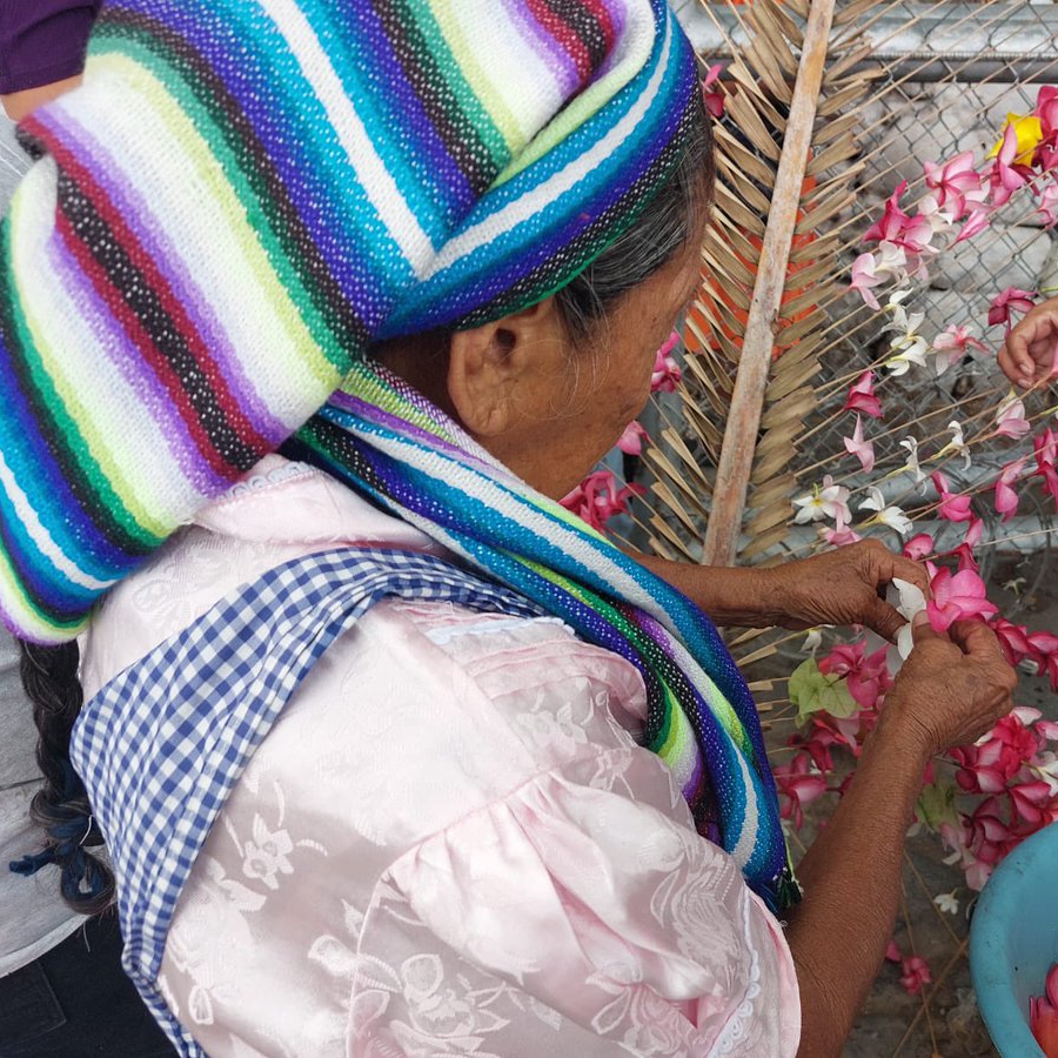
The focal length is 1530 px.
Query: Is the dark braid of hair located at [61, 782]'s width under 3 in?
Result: Yes.
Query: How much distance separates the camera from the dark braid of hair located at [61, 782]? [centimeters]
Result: 105.9 cm.
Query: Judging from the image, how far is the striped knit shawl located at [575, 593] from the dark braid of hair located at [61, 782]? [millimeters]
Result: 392 mm.
